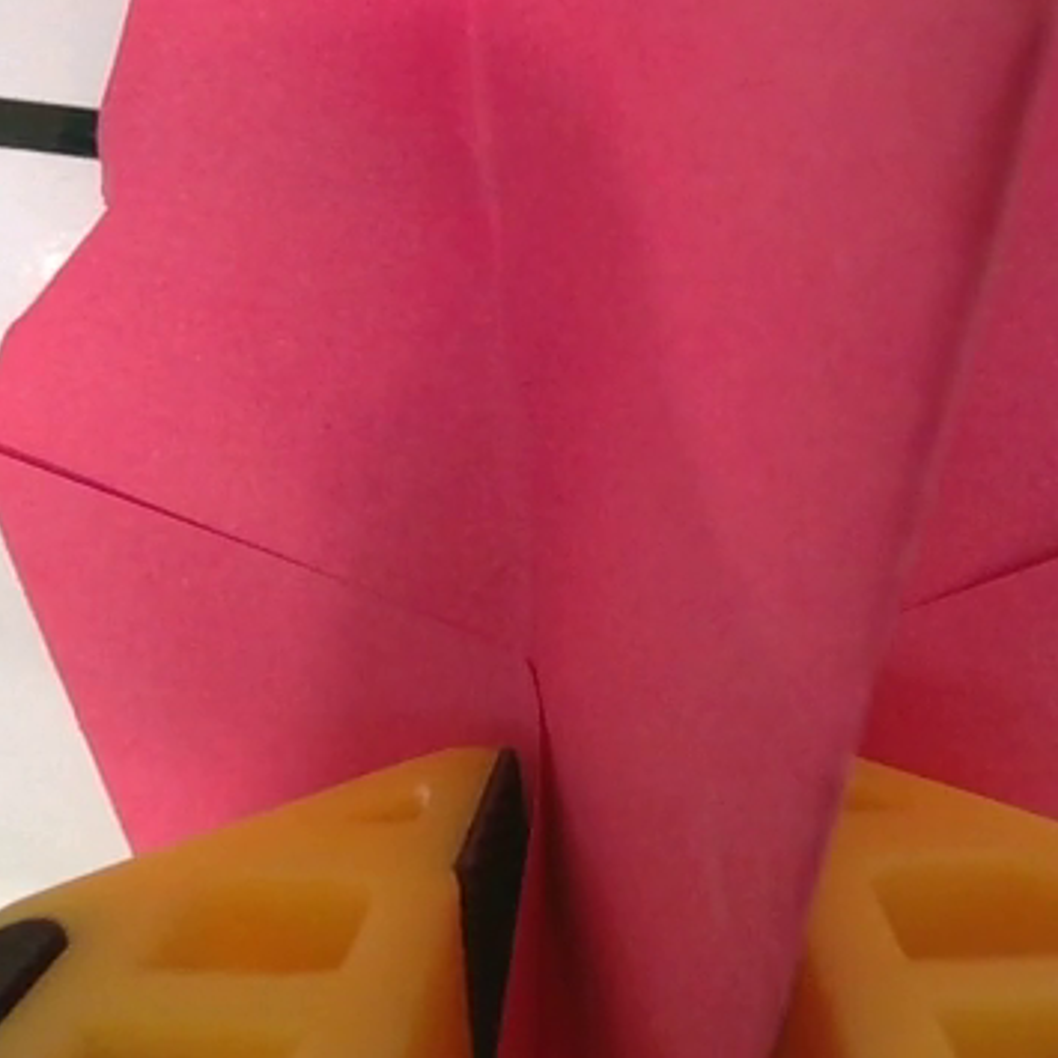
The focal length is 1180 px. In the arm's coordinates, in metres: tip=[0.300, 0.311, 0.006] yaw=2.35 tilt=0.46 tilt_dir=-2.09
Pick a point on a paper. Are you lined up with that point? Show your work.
Paper: pixel (549, 359)
Where the gripper would land: (618, 798)
Gap right in the picture ≈ -0.002 m
Gap up in the picture ≈ 0.035 m
Picture right, in the arm's axes = (cos(yaw), sin(yaw)) = (cos(2.35), sin(2.35)) = (-0.703, 0.711)
Picture up, in the arm's axes = (-sin(yaw), cos(yaw)) = (-0.711, -0.703)
Move = gap right * picture right + gap up * picture up = -0.002 * (-0.703, 0.711) + 0.035 * (-0.711, -0.703) = (-0.023, -0.026) m
Target = tip + move = (0.300, 0.311) + (-0.023, -0.026) = (0.277, 0.285) m
Distance to move = sqrt((-0.023)^2 + (-0.026)^2) = 0.035 m
Lined up (within 0.02 m)? 0.035 >= 0.02, so no
